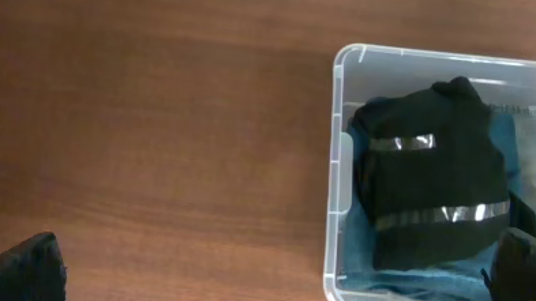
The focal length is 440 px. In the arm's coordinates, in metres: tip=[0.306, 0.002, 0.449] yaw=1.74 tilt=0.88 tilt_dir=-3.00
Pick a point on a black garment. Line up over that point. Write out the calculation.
Black garment: pixel (449, 175)
Spot straight below the gripper: (268, 290)
Error right in the picture: about 0.180 m
Error up in the picture: about 0.105 m
Picture right, in the arm's axes = (cos(yaw), sin(yaw)) = (cos(1.74), sin(1.74)) = (-0.168, 0.986)
Picture up, in the arm's axes = (-sin(yaw), cos(yaw)) = (-0.986, -0.168)
Move = error right * picture right + error up * picture up = 0.180 * (-0.168, 0.986) + 0.105 * (-0.986, -0.168) = (-0.134, 0.160) m
Goal = tip + move = (0.306, 0.002) + (-0.134, 0.160) = (0.172, 0.162) m
Length of the move = sqrt((-0.134)^2 + 0.160^2) = 0.209 m
Lined up already (within 0.02 m)? 0.209 >= 0.02, so no
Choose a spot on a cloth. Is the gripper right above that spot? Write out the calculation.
Cloth: pixel (446, 283)
Spot straight below the gripper: (268, 290)
Error right in the picture: about 0.175 m
Error up in the picture: about 0.005 m
Picture right, in the arm's axes = (cos(yaw), sin(yaw)) = (cos(1.74), sin(1.74)) = (-0.168, 0.986)
Picture up, in the arm's axes = (-sin(yaw), cos(yaw)) = (-0.986, -0.168)
Move = error right * picture right + error up * picture up = 0.175 * (-0.168, 0.986) + 0.005 * (-0.986, -0.168) = (-0.034, 0.172) m
Goal = tip + move = (0.306, 0.002) + (-0.034, 0.172) = (0.272, 0.174) m
Length of the move = sqrt((-0.034)^2 + 0.172^2) = 0.175 m
Lined up (within 0.02 m)? 0.175 >= 0.02, so no
